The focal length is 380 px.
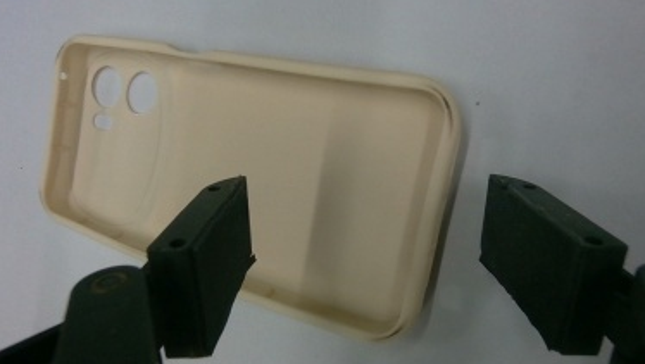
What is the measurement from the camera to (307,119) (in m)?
0.134

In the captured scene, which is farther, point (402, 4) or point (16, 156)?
point (16, 156)

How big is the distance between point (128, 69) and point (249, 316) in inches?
4.73

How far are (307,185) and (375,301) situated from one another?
4.6 cm

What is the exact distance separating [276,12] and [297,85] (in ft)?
0.096

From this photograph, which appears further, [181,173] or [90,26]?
[90,26]

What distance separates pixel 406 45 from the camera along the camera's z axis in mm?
121

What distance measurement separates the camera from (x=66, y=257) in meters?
0.191

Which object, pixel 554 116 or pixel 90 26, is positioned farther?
pixel 90 26

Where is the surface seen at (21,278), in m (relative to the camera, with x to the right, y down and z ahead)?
(-0.161, 0.052, 0.207)

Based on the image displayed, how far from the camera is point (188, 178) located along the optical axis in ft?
0.514

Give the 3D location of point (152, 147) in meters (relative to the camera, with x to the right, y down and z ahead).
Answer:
(-0.074, -0.015, 0.165)

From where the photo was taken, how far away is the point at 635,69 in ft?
0.317

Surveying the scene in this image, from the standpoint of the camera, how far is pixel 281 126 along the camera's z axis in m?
0.139

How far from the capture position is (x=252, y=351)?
0.149 meters

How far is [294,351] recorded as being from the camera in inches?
5.56

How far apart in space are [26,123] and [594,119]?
25.1 centimetres

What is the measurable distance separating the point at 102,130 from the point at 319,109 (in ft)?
0.364

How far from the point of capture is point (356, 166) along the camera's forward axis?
0.128 m

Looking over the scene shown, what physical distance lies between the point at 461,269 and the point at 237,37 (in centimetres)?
11.8

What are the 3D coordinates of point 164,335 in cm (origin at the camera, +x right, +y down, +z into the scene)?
(-3.0, 2.9, 7.2)

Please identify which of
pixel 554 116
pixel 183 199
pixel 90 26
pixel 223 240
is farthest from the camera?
pixel 90 26

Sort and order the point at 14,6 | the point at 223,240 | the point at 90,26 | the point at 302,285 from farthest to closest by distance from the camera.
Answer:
the point at 14,6 → the point at 90,26 → the point at 302,285 → the point at 223,240
